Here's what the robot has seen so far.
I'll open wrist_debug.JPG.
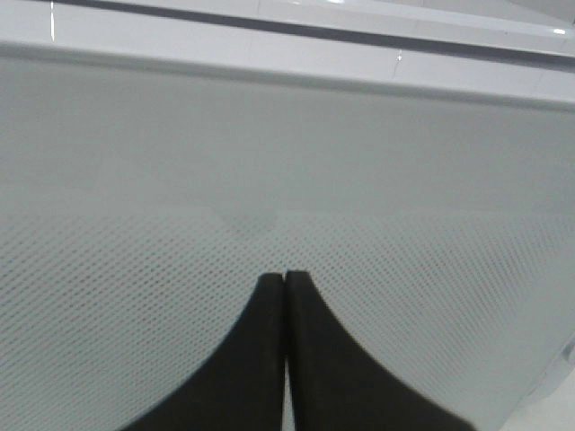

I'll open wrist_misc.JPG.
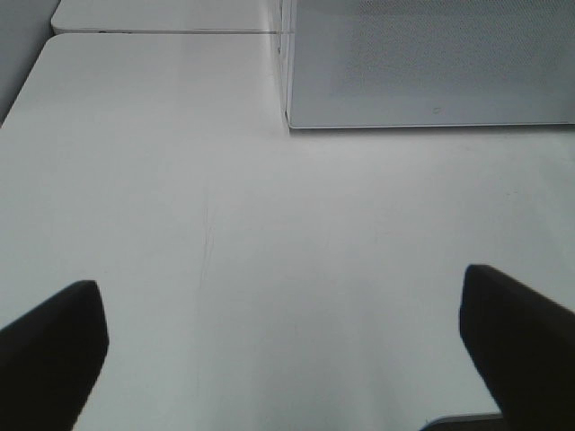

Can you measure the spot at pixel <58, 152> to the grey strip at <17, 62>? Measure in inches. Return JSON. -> {"value_in": 8.3}
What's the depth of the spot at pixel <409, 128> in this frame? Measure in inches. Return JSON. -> {"value_in": 21.4}
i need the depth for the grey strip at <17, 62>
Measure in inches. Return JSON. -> {"value_in": 24.8}
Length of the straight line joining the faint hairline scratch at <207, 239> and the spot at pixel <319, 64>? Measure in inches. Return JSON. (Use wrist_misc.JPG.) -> {"value_in": 8.3}
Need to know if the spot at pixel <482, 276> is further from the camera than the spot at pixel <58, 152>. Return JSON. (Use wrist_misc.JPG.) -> {"value": false}
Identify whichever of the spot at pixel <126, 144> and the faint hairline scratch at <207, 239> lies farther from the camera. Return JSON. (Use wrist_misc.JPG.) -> {"value": "spot at pixel <126, 144>"}
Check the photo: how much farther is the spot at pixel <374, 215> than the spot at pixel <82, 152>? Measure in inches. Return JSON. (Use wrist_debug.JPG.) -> {"value_in": 1.4}
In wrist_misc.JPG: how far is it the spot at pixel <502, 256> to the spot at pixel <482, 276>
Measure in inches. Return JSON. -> {"value_in": 13.5}
